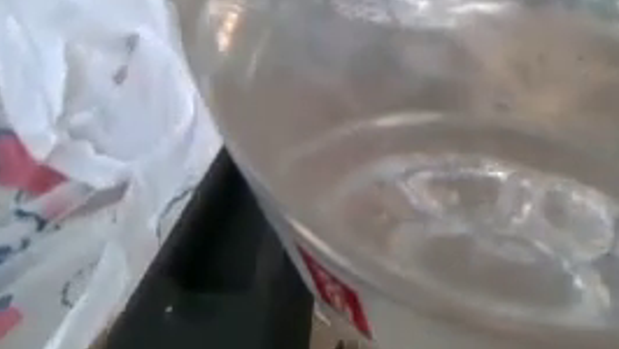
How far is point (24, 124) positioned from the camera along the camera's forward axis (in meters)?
0.443

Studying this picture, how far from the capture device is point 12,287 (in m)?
0.358

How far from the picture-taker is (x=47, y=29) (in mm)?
449

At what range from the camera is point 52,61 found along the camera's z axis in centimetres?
44.8

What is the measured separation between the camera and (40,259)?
37.3 cm

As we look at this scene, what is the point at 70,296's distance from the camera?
344 millimetres

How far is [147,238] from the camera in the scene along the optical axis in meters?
0.330
